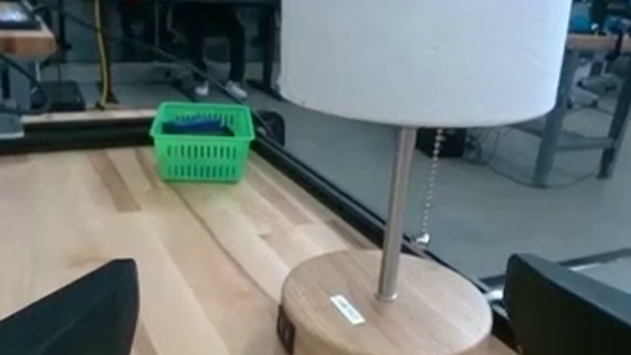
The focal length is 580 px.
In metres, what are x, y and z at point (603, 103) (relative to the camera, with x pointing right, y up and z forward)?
(2.189, 0.566, 4.601)

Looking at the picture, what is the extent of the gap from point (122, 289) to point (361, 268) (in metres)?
0.341

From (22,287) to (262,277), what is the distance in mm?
182

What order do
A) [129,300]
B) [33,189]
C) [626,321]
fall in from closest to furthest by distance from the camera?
[626,321]
[129,300]
[33,189]

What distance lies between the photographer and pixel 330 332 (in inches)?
13.83

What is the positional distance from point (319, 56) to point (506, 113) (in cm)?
9.3

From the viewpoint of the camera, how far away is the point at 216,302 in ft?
1.400

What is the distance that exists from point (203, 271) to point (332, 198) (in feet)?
0.630

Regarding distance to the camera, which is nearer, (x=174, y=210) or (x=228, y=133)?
(x=174, y=210)

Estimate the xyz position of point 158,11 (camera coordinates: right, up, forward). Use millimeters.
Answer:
(-1247, 1310, 4579)

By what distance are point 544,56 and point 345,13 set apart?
100 mm

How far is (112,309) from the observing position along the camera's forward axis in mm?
90

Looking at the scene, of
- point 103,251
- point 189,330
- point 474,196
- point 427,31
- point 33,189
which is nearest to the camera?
point 427,31

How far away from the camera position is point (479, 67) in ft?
0.894

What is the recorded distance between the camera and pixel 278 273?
0.477m

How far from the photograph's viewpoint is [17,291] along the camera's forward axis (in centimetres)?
41.1

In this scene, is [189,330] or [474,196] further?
[474,196]

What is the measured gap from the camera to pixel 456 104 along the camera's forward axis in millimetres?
276

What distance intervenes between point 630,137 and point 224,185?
4665 millimetres

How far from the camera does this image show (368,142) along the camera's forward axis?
12.720 feet

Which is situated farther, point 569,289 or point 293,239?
point 293,239

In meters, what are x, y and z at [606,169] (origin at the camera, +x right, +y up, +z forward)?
(1.748, 0.046, 3.621)

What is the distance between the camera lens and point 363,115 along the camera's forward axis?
0.925ft
